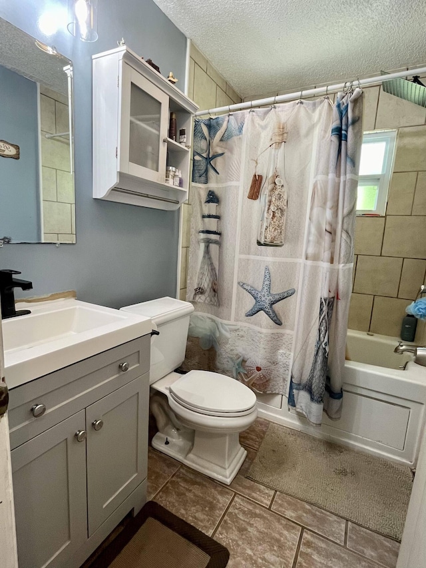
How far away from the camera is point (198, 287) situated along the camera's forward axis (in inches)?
82.6

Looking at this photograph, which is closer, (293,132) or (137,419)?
(137,419)

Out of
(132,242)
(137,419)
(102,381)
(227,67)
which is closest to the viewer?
(102,381)

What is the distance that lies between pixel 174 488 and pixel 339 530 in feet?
2.49

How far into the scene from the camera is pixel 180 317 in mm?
1679

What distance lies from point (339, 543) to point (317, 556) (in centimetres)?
12

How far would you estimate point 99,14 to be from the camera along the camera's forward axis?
52.1 inches

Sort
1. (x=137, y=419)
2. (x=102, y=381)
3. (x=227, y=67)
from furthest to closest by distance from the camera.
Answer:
(x=227, y=67) > (x=137, y=419) > (x=102, y=381)

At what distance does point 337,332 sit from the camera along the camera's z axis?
167 centimetres

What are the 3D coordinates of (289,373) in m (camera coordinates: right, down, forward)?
(0.48, 0.56, 1.88)

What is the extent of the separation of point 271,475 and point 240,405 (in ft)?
1.55

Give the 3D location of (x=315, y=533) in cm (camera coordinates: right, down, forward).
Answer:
(44, 107, 128)

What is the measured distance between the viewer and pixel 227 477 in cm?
151

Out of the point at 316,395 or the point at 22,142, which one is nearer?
the point at 22,142

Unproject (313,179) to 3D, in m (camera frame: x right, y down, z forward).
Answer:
(0.56, -0.58, 1.67)

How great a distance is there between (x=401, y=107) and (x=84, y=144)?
214 centimetres

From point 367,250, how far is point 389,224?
0.77 ft

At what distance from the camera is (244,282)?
193 centimetres

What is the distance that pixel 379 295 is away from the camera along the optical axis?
231cm

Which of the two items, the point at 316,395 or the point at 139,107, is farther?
the point at 316,395

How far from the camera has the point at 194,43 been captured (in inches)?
74.2

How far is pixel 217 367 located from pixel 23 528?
140 cm

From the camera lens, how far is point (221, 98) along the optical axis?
226cm
